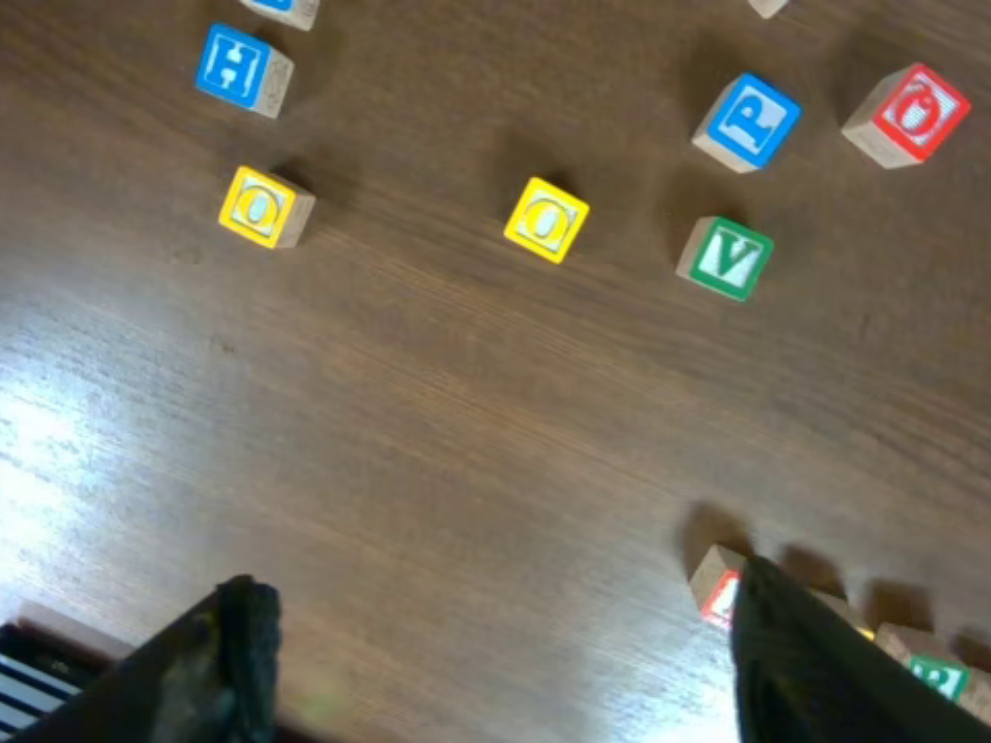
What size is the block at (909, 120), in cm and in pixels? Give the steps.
Actual span ≈ 3.8 cm
Opposite edges: (873, 89), (939, 146)
Apparent span = √((939 - 873)² + (146 - 89)²) = 87 px
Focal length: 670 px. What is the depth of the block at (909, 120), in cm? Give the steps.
Depth = focal length × actual span / apparent span = 670 × 3.8 / 87 = 29.3 cm
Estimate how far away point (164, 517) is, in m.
0.395
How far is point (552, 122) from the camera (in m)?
0.330
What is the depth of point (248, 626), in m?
0.086
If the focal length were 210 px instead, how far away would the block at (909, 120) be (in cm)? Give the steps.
Depth = focal length × actual span / apparent span = 210 × 3.8 / 87 = 9.2 cm
